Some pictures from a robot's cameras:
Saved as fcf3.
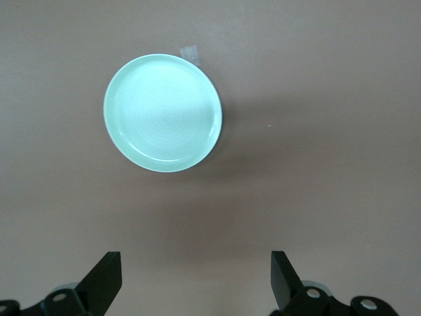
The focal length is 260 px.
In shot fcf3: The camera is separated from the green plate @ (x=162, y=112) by 40.9 cm.
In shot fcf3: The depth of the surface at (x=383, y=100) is 39.2 cm.
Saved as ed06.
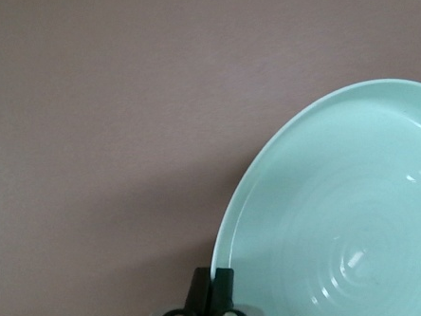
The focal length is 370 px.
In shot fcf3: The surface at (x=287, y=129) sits 41.3 cm from the camera.
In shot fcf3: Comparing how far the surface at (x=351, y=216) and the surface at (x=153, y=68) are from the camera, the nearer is the surface at (x=153, y=68).
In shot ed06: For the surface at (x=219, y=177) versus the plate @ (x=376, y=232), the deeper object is the surface at (x=219, y=177).
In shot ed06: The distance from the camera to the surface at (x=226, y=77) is 25.6 cm.
